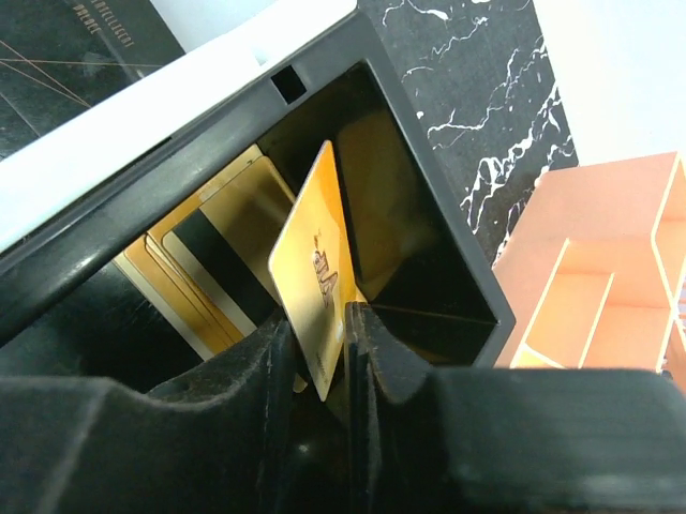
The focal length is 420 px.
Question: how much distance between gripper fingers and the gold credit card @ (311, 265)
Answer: 27 millimetres

